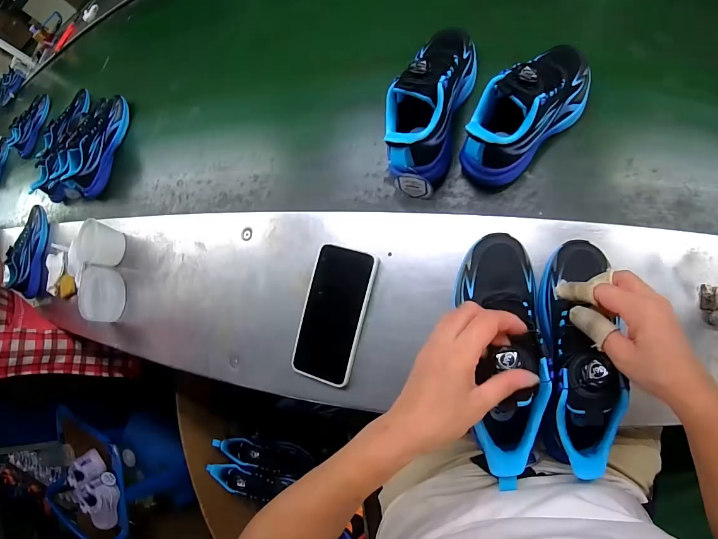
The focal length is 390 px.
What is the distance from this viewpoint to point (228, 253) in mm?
535

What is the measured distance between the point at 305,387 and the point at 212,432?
48.3 cm

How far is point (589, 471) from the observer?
0.261 m

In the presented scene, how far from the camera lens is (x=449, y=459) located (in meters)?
0.408

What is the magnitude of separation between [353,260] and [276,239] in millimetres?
124

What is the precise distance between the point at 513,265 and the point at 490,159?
0.405 ft

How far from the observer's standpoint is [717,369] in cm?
30.4

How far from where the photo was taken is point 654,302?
0.738ft

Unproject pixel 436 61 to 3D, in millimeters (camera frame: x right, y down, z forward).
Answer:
(80, -244, 404)

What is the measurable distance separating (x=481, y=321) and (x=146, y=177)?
0.685 meters

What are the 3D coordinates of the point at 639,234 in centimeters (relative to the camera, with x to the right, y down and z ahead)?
(63.5, -8.6, 72.3)

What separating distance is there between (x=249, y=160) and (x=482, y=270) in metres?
0.396

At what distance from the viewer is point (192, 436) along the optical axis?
2.465ft

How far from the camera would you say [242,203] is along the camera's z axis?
0.567 m

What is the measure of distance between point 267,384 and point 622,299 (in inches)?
16.54

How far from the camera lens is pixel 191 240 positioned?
22.35 inches

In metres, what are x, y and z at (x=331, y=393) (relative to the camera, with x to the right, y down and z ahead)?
(-0.037, 0.147, 0.453)

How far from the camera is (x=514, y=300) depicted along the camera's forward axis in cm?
33.9
